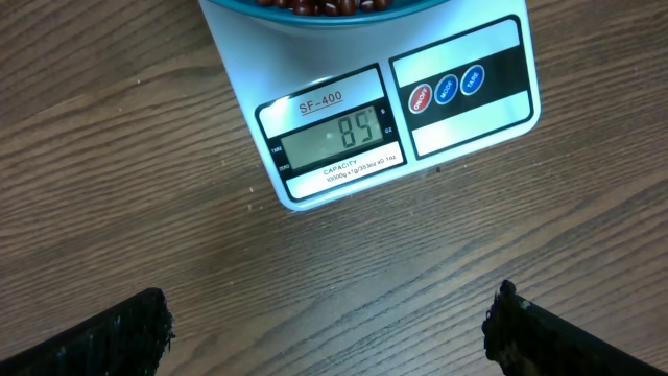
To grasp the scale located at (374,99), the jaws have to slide right.
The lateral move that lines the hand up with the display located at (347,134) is 0.7 cm right.
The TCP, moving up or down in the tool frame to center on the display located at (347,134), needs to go 1.8 cm up.
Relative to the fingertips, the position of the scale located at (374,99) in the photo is higher.
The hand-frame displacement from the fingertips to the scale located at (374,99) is 2.1 cm right, 3.6 cm up and 10.8 cm forward.
